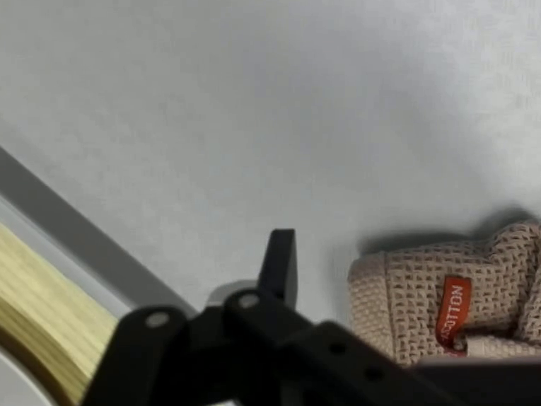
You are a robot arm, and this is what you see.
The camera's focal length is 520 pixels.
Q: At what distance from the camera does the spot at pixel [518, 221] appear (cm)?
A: That's 22.8 cm.
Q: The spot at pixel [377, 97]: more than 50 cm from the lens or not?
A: No
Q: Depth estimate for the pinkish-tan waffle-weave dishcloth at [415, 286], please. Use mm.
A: Somewhere near 218 mm.
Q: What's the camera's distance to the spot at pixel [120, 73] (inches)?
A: Depth: 9.4 in.
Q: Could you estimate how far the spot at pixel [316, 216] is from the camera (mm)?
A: I'd say 243 mm.
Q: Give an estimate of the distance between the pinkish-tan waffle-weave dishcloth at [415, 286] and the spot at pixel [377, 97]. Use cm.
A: Best guess: 8.4 cm.
